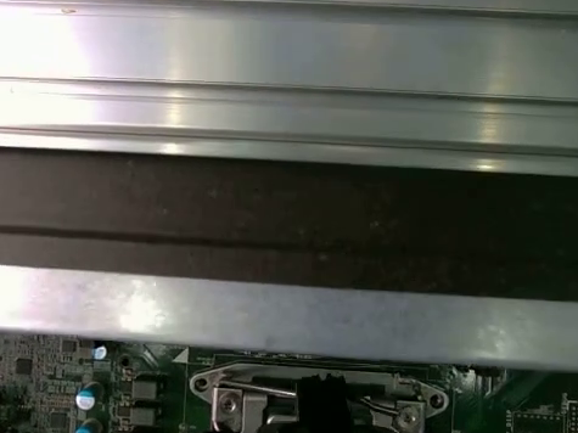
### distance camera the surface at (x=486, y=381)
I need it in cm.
19.5

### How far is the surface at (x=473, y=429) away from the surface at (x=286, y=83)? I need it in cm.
16.8

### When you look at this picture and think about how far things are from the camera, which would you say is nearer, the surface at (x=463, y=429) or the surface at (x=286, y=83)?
surface at (x=463, y=429)

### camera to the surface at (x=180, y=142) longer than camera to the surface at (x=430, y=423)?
Yes

